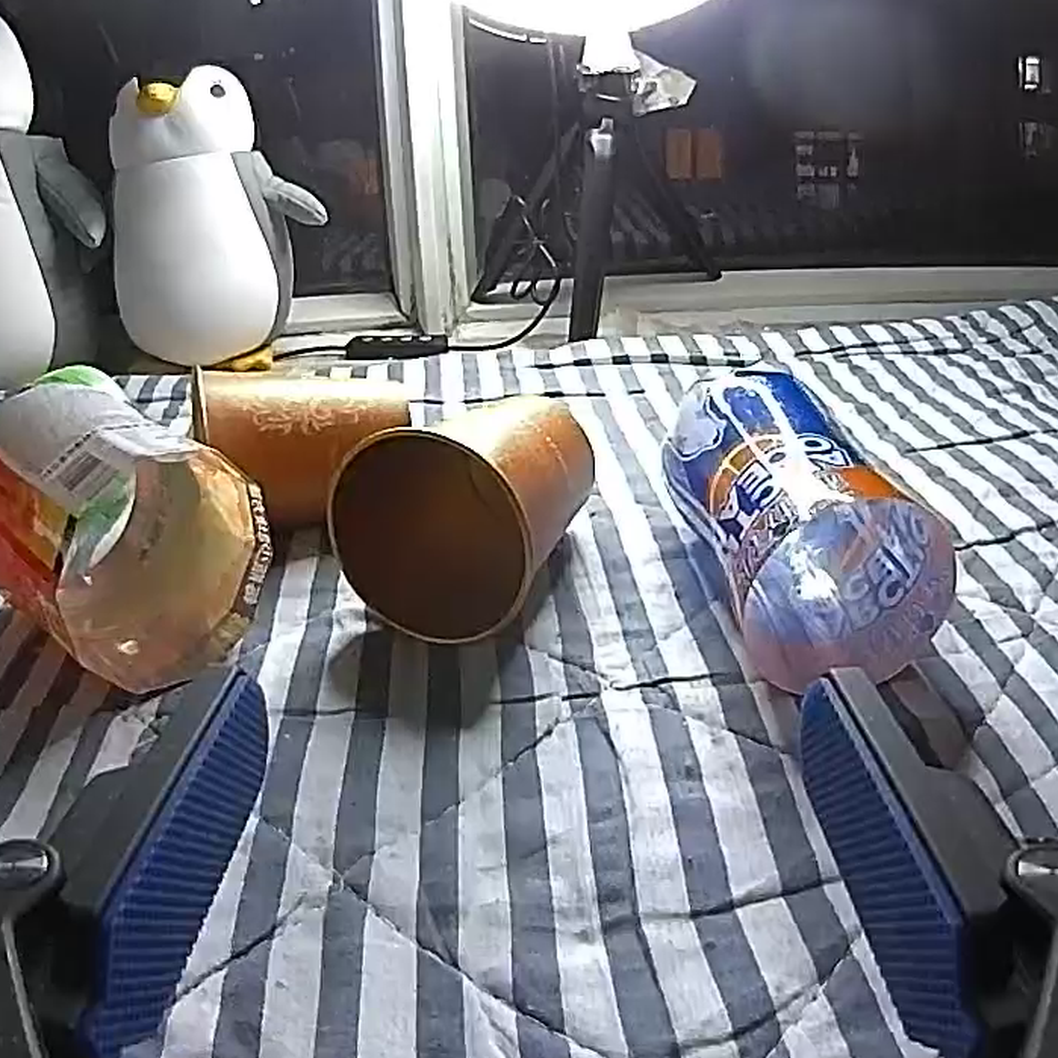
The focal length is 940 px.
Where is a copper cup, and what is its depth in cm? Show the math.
Pixel: (285, 433)
Edge pixels: (293, 526), (302, 377)
Span in pixels = √((302 - 293)² + (526 - 377)²) = 149 px
Actual span ≈ 5.8 cm
Depth = focal length × actual span / span in pixels = 940 × 5.8 / 149 = 36.6 cm
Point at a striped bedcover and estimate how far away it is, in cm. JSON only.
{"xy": [529, 1042], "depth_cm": 16.0}
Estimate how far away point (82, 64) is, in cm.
62.2
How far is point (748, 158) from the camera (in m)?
0.690
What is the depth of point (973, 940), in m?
0.067
